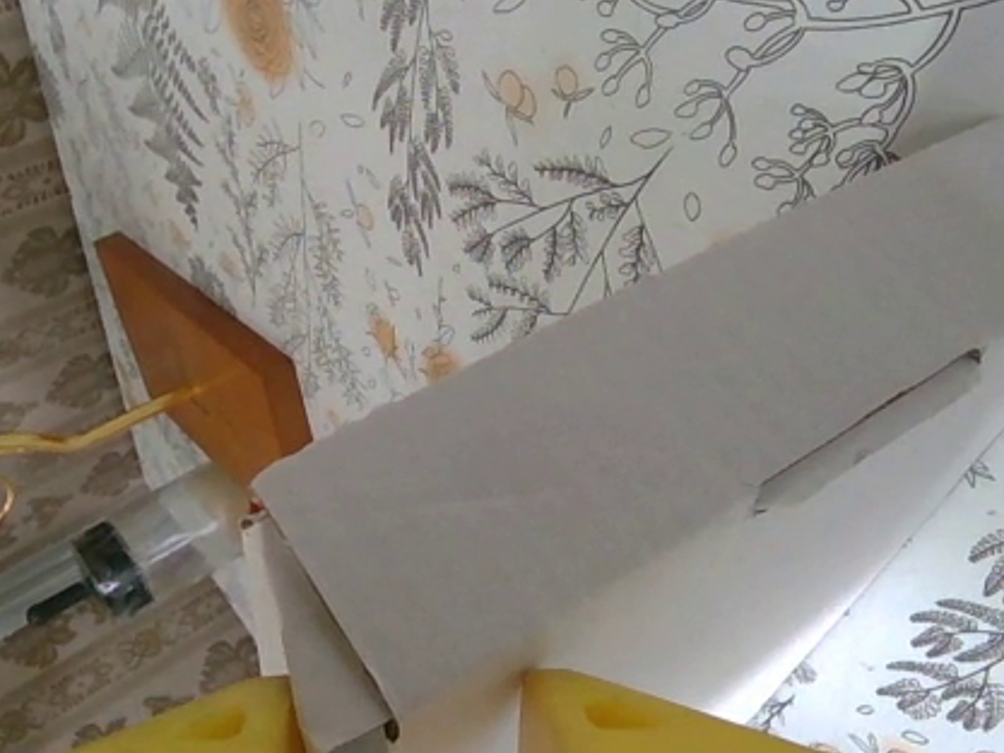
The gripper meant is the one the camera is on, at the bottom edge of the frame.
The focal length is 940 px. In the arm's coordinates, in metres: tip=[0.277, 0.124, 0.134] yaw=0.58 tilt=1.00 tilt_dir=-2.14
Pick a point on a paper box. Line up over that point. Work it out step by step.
Paper box: at (648, 496)
Spot straight below the gripper: (418, 720)
Error right in the picture ≈ 0.000 m
Error up in the picture ≈ 0.015 m
Picture right, in the arm's axes = (cos(yaw), sin(yaw)) = (cos(0.58), sin(0.58)) = (0.836, 0.548)
Picture up, in the arm's axes = (-sin(yaw), cos(yaw)) = (-0.548, 0.836)
Move = error right × picture right + error up × picture up = 0.000 × (0.836, 0.548) + 0.015 × (-0.548, 0.836) = (-0.008, 0.013) m
Target = tip + move = (0.277, 0.124) + (-0.008, 0.013) = (0.269, 0.137) m
Distance to move = √((-0.008)² + 0.013²) = 0.015 m
Lined up already (within 0.02 m)? 0.015 < 0.02, so yes
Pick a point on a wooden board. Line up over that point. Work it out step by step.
Wooden board: at (246, 417)
Spot straight below the gripper: (418, 720)
Error right in the picture ≈ -0.272 m
Error up in the picture ≈ -0.263 m (measured parallel to the ground, though from here the point appears above the landing spot)
Picture right, in the arm's axes = (cos(yaw), sin(yaw)) = (cos(0.58), sin(0.58)) = (0.836, 0.548)
Picture up, in the arm's axes = (-sin(yaw), cos(yaw)) = (-0.548, 0.836)
Move = error right × picture right + error up × picture up = -0.272 × (0.836, 0.548) + (-0.263) × (-0.548, 0.836) = (-0.083, -0.369) m
Target = tip + move = (0.277, 0.124) + (-0.083, -0.369) = (0.194, -0.245) m
Distance to move = √((-0.083)² + (-0.369)²) = 0.378 m
Lined up already (within 0.02 m)? 0.378 ≥ 0.02, so no
